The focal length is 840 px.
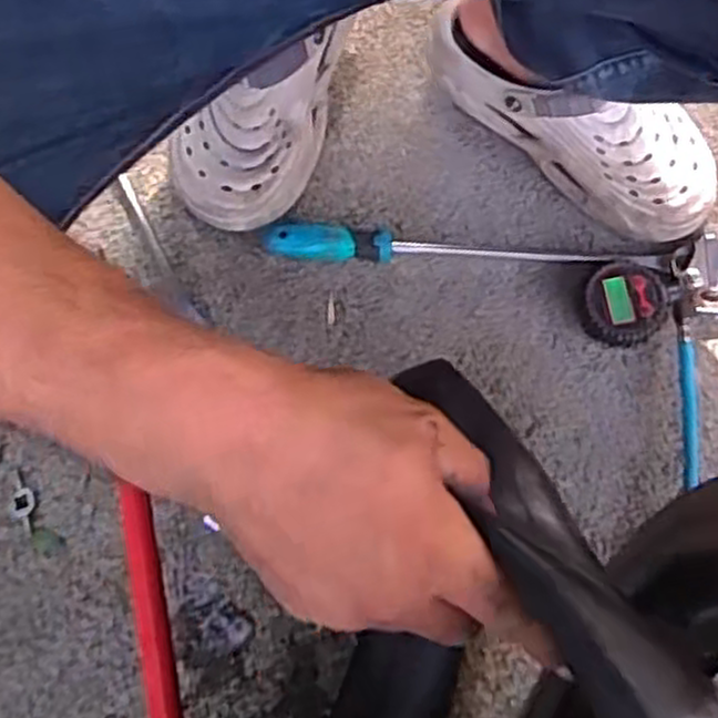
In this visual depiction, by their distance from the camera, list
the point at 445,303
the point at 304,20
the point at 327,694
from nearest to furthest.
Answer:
1. the point at 304,20
2. the point at 327,694
3. the point at 445,303

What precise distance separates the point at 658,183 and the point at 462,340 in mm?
209

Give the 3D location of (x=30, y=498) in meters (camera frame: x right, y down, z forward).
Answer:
(-0.246, 0.101, 0.697)

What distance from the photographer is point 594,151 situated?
65.5cm

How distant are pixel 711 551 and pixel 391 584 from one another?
191mm

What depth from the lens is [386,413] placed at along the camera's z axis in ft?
1.050

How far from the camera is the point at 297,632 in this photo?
0.665 m

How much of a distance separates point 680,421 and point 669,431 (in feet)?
0.040

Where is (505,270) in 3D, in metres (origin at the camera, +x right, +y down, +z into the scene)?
(0.128, -0.077, 0.709)

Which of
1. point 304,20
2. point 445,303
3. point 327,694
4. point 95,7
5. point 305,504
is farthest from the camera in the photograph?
point 445,303

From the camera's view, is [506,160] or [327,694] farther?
[506,160]

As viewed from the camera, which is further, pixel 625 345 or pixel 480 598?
pixel 625 345

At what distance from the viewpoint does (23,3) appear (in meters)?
0.393

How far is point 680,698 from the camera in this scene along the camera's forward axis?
0.279 metres

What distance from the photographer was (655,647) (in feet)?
0.948

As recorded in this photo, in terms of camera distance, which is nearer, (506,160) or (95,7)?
(95,7)

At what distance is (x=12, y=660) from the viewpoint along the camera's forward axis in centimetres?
67.5

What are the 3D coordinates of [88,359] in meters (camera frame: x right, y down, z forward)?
(-0.088, -0.002, 0.294)

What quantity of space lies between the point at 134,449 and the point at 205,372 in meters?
0.037

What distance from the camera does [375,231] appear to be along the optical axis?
70.5cm

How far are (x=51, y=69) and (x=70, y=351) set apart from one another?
0.597ft

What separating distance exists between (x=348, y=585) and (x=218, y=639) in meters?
0.390

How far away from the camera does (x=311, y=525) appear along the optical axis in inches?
11.89
